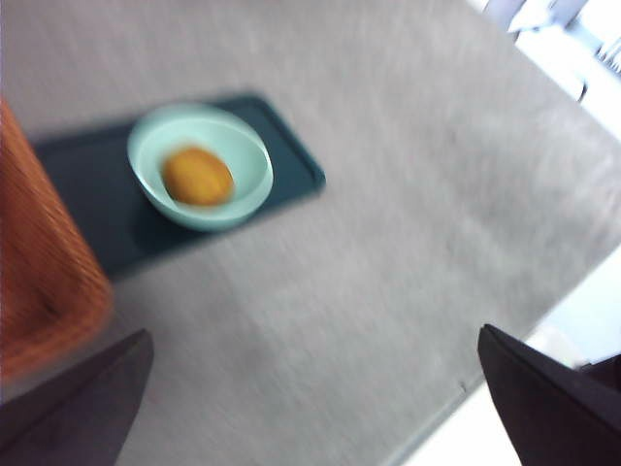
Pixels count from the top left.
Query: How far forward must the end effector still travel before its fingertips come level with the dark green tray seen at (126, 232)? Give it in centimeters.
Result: about 26.0 cm
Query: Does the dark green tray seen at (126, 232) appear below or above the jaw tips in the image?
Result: above
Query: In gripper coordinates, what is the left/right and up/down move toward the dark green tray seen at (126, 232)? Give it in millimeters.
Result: left: 170 mm / down: 65 mm
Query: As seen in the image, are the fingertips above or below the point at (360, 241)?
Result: below
